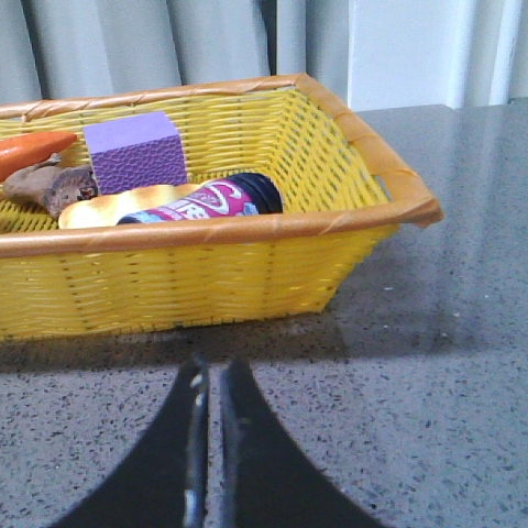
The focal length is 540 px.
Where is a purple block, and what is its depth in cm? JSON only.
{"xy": [138, 149], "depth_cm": 34.1}
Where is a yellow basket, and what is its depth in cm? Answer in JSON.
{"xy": [30, 279], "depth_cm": 21.5}
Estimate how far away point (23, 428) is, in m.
0.217
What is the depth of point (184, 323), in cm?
24.7
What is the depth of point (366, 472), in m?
0.185
